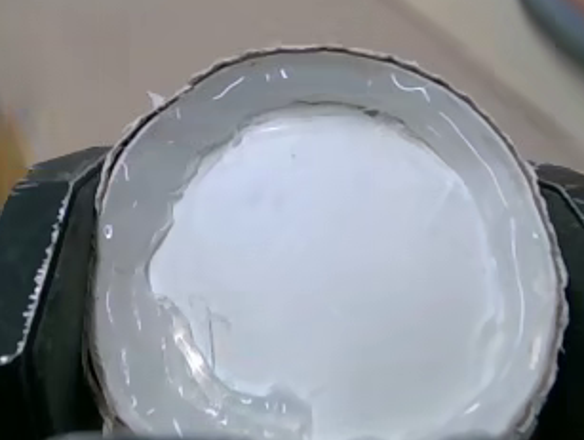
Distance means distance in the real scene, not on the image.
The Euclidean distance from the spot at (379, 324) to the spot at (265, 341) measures 0.4 inches.
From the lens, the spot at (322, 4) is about 13.2 inches away.
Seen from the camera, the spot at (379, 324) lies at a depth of 2.9 inches.
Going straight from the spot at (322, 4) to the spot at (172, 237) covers 10.9 inches.
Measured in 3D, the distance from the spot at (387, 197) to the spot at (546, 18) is 11.5 inches.
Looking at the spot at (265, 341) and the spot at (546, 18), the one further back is the spot at (546, 18).
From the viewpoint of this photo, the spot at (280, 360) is 2.9 inches away.
